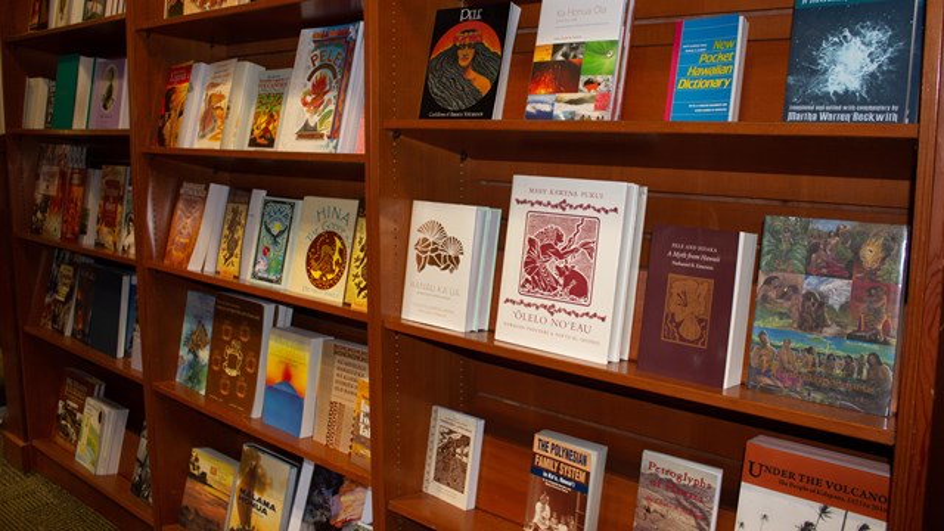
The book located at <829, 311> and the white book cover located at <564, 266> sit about 0.40 meters from each other.
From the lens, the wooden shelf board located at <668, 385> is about 1.42 meters away.
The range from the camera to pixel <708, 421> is 1.61 meters.
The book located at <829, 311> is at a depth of 1.37 meters.
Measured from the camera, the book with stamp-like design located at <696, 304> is 1.45 meters away.
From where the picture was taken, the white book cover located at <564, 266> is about 1.56 meters away.
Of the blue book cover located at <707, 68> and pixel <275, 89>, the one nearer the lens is the blue book cover located at <707, 68>.
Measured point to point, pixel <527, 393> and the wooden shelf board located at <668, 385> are 0.45 meters apart.
